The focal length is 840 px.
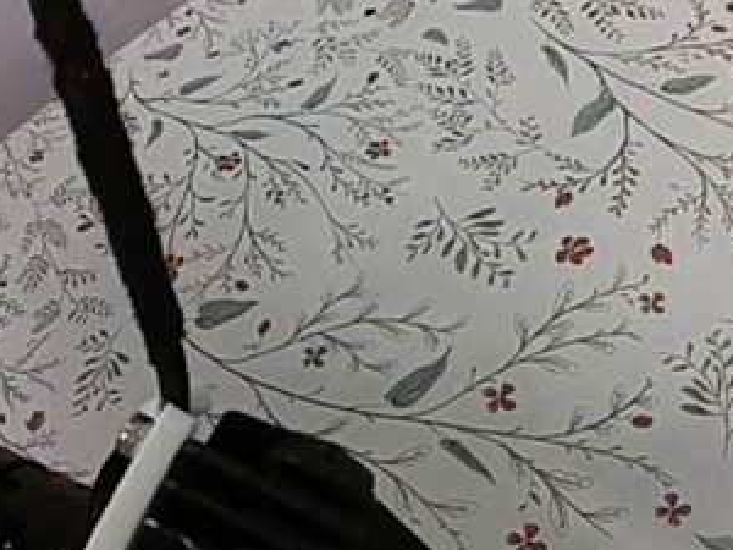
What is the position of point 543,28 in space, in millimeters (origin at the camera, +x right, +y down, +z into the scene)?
(102, -146, 469)

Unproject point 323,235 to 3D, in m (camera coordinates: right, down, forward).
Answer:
(-0.021, -0.019, 0.414)

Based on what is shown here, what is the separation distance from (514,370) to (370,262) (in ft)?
0.31

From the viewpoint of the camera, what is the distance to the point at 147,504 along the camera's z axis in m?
0.09

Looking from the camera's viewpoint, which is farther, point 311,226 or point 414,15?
point 414,15

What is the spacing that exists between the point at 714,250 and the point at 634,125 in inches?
3.51

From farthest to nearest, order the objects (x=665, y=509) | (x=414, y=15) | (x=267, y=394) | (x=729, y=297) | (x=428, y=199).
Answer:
1. (x=414, y=15)
2. (x=428, y=199)
3. (x=267, y=394)
4. (x=729, y=297)
5. (x=665, y=509)

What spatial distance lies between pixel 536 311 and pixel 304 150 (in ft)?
0.57

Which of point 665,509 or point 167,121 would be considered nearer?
point 665,509

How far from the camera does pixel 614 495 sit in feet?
0.95

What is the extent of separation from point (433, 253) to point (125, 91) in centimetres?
28.7

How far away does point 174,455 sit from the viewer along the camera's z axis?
0.314 ft

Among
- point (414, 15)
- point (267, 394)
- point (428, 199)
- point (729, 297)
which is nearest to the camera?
point (729, 297)

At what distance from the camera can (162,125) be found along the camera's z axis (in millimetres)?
516

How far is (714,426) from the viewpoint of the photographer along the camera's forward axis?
0.962 ft

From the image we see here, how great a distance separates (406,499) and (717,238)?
17.6cm

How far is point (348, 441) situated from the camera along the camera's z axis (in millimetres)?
338

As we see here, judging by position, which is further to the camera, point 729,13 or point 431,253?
point 729,13

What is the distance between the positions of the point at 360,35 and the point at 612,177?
20.8 centimetres

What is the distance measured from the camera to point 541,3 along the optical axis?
1.593 ft

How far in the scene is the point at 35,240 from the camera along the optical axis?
48.4 cm

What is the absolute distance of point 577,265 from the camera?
35.8 centimetres

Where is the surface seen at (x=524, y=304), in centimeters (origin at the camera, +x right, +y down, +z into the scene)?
(6.8, 1.3, 35.4)
